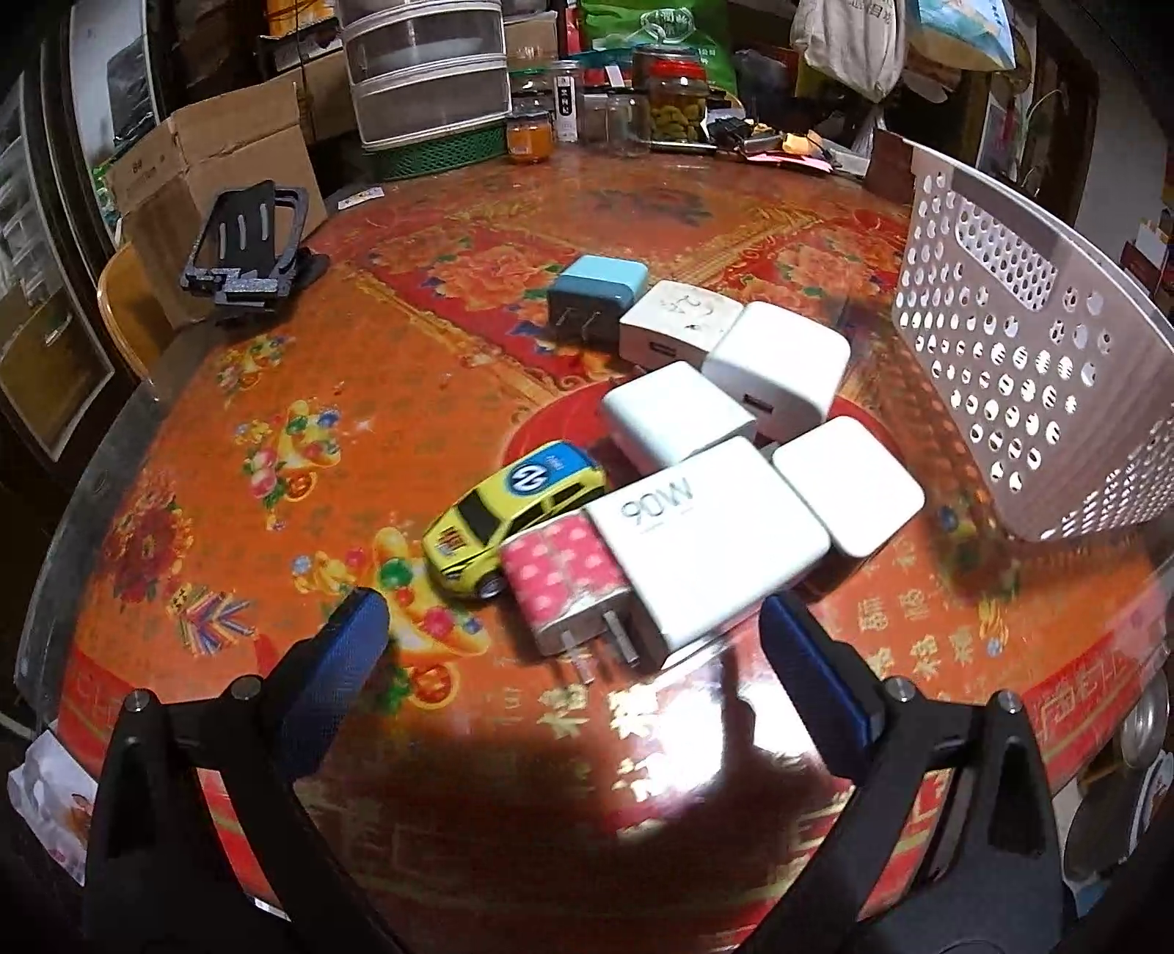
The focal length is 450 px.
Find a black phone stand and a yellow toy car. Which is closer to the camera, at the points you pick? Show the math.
Black phone stand: pixel (246, 250), depth: about 28.2 cm
Yellow toy car: pixel (514, 514), depth: about 14.4 cm
Depths: 14.4 < 28.2
Answer: yellow toy car
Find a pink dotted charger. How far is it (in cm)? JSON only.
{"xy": [569, 588], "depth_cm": 12.3}
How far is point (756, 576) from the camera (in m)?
0.12
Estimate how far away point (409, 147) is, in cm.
52.4
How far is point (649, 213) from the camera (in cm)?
38.7
